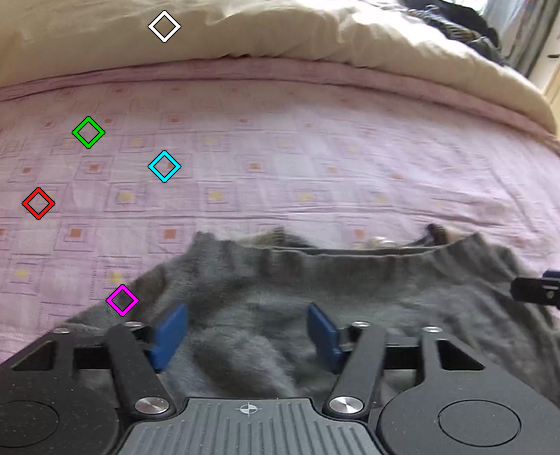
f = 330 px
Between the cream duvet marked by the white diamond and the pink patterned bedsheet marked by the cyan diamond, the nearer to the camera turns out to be the pink patterned bedsheet.
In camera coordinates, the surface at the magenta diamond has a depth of 8 inches.
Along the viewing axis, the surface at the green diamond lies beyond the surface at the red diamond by 3 inches.
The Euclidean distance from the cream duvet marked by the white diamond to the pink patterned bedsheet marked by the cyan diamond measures 9 inches.
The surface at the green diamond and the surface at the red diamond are 5 inches apart.
